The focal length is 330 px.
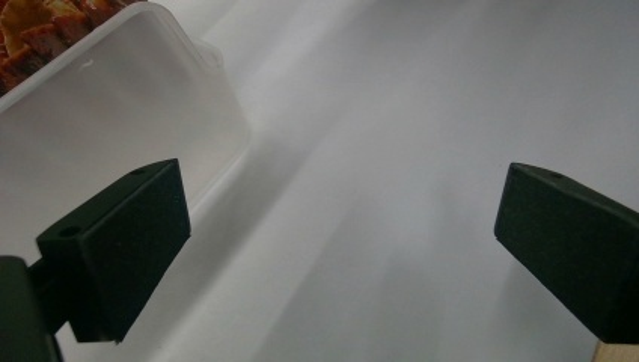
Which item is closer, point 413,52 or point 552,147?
point 552,147

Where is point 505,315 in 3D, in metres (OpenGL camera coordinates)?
(0.065, -0.047, -0.114)

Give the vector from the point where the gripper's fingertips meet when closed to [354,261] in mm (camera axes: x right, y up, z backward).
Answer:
(5, -32, -26)

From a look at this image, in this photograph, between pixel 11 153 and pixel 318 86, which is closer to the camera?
pixel 11 153

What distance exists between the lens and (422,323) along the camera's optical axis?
0.119 meters

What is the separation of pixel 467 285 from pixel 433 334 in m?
0.022

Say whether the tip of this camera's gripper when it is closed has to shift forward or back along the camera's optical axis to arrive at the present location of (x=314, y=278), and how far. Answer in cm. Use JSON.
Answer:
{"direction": "forward", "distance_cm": 2.7}

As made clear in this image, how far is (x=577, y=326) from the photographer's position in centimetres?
10.8

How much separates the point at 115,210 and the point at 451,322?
0.367ft

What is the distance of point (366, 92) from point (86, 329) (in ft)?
0.544

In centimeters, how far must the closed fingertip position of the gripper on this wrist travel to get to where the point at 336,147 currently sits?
6.4

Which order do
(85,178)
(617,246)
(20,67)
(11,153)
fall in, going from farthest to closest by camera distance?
(20,67), (85,178), (11,153), (617,246)

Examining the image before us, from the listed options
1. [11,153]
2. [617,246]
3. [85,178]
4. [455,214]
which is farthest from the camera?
[455,214]

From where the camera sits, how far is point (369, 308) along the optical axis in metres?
0.126

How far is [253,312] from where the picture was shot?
0.136m

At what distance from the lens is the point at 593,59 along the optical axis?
0.163 meters

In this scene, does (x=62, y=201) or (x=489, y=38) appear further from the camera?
(x=489, y=38)

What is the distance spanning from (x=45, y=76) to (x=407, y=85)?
0.159 metres

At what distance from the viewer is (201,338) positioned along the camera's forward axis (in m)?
0.136

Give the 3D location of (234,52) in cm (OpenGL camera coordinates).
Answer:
(-6.4, 9.7, -24.4)

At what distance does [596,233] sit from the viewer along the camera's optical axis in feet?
0.212

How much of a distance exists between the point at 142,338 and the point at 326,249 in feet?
0.294

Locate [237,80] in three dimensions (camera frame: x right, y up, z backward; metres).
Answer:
(-0.056, 0.069, -0.224)

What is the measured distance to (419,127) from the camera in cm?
16.7

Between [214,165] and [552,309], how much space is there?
15.6cm

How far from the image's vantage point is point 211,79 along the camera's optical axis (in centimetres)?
14.3

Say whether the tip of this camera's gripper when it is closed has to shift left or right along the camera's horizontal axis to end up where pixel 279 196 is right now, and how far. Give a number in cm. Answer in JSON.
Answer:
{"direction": "left", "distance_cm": 3.0}
